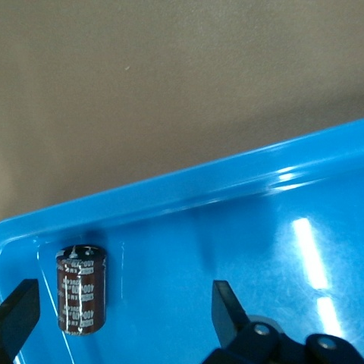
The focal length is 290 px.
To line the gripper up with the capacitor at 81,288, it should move 25 mm to the left and 3 mm up.
